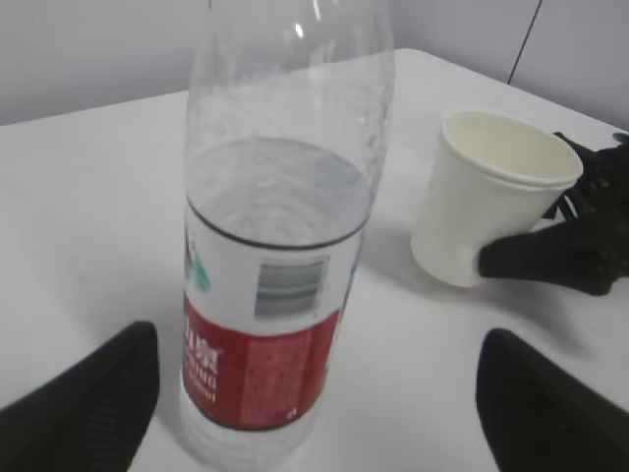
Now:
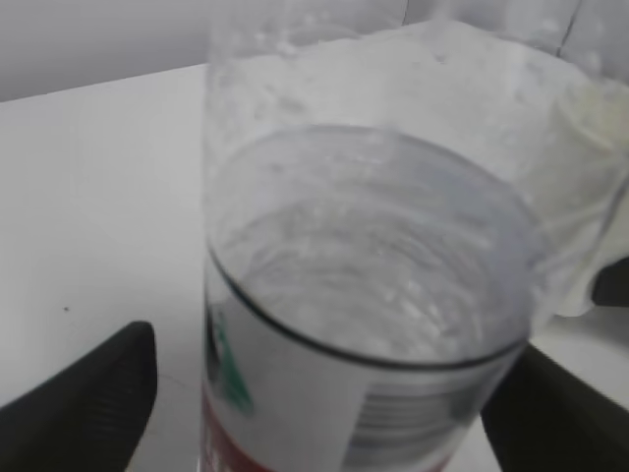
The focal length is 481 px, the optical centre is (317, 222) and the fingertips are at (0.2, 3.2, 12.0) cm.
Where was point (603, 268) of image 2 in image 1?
[482, 249]
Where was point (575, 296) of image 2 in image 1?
[464, 269]
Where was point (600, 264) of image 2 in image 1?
[479, 245]
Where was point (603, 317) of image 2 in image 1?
[493, 290]
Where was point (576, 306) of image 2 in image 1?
[467, 278]
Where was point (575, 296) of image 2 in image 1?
[464, 269]
